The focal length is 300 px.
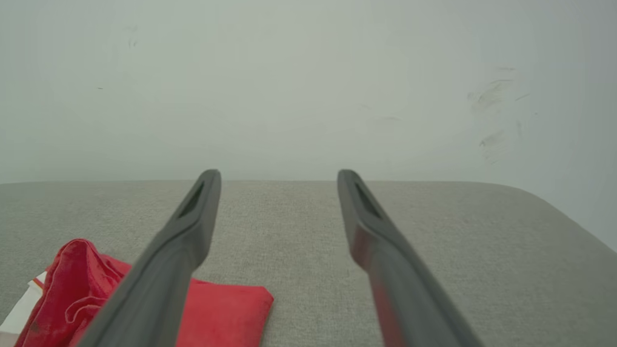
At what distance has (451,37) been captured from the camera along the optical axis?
0.586 meters

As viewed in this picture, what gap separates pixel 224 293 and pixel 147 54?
571 mm

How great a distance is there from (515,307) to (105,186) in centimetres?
62.5

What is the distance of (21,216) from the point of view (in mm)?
408

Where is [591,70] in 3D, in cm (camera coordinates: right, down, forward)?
(55.2, -20.1, 60.3)

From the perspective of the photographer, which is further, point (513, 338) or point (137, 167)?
point (137, 167)

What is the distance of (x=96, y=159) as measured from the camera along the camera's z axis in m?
0.708

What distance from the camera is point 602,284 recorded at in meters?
0.313

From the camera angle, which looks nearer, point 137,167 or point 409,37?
point 409,37

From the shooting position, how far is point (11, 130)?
68.4cm

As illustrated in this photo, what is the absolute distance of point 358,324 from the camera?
0.858 feet

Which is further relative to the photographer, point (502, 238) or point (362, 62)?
point (362, 62)

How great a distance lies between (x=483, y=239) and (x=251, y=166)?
483 mm

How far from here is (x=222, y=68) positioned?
2.010 ft

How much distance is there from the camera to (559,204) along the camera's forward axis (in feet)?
2.358

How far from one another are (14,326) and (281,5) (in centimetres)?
61.1

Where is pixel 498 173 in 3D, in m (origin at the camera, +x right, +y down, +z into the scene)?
(0.417, 0.000, 0.694)

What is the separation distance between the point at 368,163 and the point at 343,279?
1.383 feet

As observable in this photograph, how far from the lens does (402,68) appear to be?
610mm

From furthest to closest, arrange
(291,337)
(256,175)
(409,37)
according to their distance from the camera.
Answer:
(256,175) → (409,37) → (291,337)

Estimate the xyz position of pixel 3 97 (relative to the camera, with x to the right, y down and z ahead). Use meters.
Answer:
(-0.780, -0.194, 0.648)

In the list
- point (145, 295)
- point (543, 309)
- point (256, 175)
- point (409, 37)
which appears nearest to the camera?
point (145, 295)

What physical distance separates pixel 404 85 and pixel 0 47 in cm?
94.2
